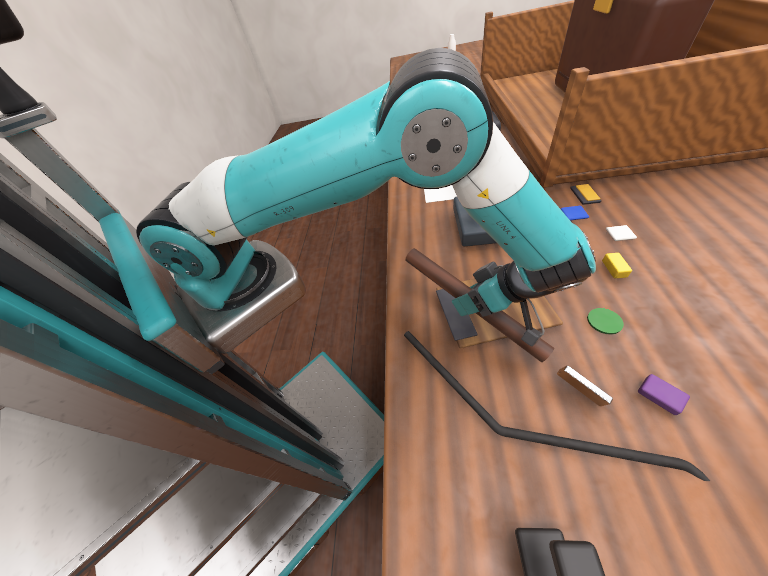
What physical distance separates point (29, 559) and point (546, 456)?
0.71 metres

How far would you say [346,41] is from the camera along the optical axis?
3.35 meters

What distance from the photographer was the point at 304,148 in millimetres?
268

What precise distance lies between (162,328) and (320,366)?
3.429 feet

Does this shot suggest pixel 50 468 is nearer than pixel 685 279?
Yes

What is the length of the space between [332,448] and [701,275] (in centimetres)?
119.6

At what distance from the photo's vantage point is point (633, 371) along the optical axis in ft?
1.67

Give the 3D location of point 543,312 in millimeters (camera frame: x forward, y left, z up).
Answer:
(603, -339, -52)

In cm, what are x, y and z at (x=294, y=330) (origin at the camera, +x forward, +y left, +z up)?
(166.6, 52.6, -25.0)

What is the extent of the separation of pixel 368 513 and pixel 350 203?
2107 millimetres

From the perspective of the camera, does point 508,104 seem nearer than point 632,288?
No

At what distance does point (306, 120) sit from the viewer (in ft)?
13.13

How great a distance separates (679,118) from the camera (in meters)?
0.74

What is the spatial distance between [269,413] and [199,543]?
0.881 feet

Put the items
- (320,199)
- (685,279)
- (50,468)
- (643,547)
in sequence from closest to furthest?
(320,199) < (643,547) < (50,468) < (685,279)

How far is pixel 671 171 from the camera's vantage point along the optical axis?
843 mm

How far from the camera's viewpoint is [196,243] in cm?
35.4

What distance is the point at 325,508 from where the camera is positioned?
3.207 ft

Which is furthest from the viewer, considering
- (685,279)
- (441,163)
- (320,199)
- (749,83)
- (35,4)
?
(35,4)

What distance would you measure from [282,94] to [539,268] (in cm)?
454.7

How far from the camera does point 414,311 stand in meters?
0.67

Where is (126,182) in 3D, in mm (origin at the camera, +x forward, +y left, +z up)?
(1800, 1634, 669)

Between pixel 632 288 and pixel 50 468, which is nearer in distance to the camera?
pixel 50 468
